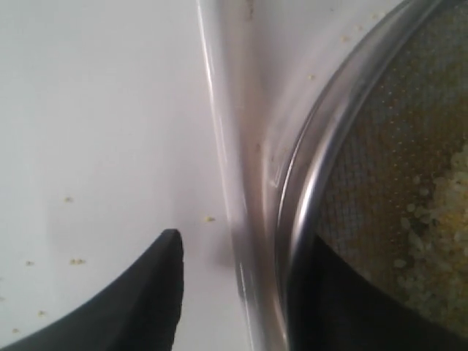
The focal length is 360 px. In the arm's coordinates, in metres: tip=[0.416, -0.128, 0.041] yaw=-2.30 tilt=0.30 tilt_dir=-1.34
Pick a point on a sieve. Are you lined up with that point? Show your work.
Sieve: at (385, 126)
Going straight down, the gripper lands at: (230, 239)
Error right in the image: about 0.053 m
Error up in the image: about 0.043 m
Image right, in the arm's axes = (cos(yaw), sin(yaw)) = (cos(-2.30), sin(-2.30)) = (-0.666, -0.746)
Image up, in the arm's axes = (-sin(yaw), cos(yaw)) = (0.746, -0.666)
Move = error right * image right + error up * image up = 0.053 * (-0.666, -0.746) + 0.043 * (0.746, -0.666) = (-0.003, -0.068) m
New position = tip + move = (0.416, -0.128) + (-0.003, -0.068) = (0.413, -0.196) m
Distance to move = sqrt((-0.003)^2 + (-0.068)^2) = 0.068 m
Lined up (within 0.02 m)? 0.068 >= 0.02, so no
